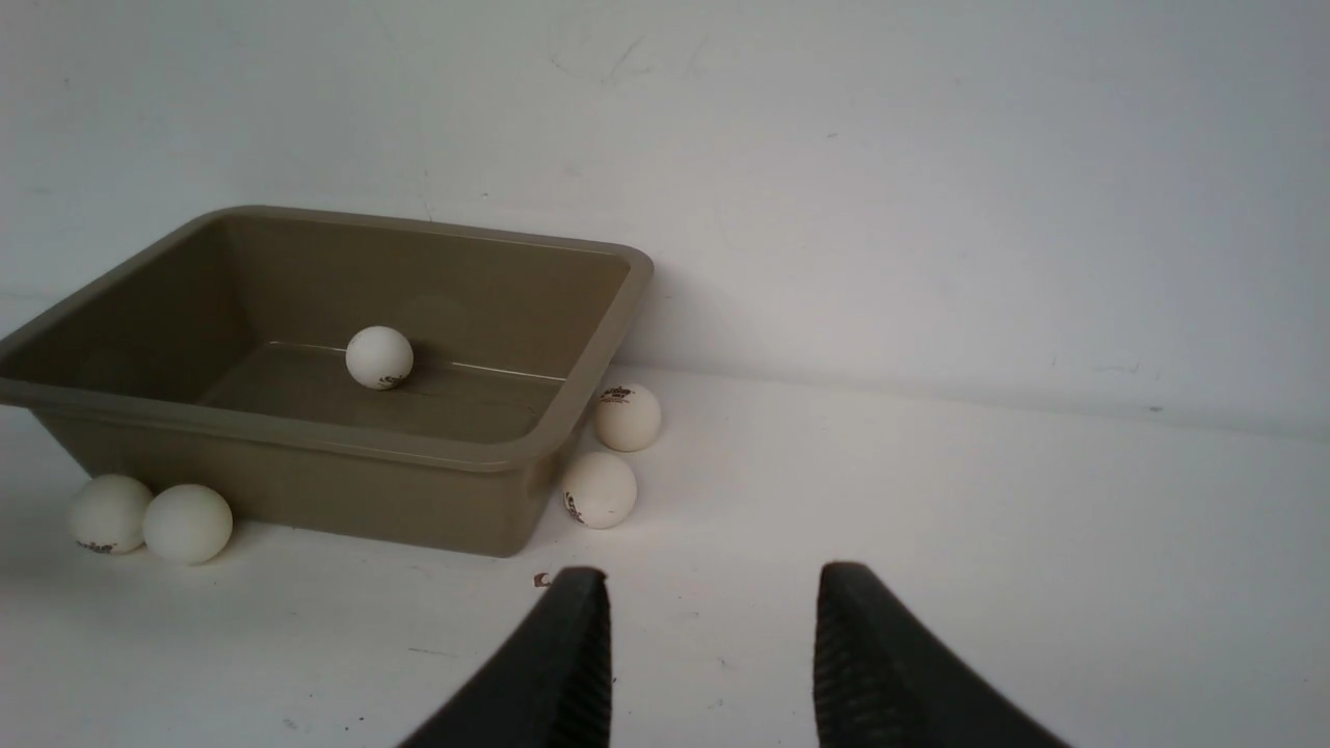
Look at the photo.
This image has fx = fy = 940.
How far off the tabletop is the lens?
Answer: 13.5 inches.
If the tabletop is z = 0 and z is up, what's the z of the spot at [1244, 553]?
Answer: 0.0 inches.
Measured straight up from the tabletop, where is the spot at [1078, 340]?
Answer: 1.8 inches.
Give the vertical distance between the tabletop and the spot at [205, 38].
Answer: 8.2 inches.
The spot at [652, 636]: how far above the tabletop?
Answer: 0.0 inches.
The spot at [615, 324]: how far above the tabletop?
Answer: 3.7 inches.
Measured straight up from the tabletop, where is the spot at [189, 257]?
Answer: 3.6 inches.
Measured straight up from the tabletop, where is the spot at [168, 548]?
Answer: 0.9 inches.
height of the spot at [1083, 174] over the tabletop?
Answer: 6.1 inches.
